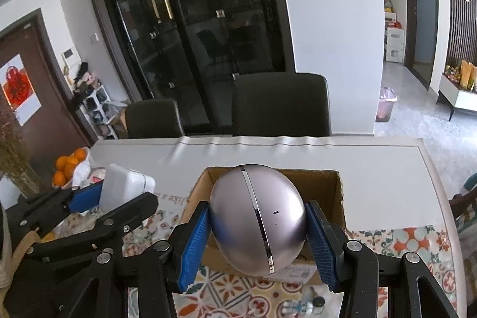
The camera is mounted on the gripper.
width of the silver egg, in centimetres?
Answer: around 4.9 cm
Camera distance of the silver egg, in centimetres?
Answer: around 9.5 cm
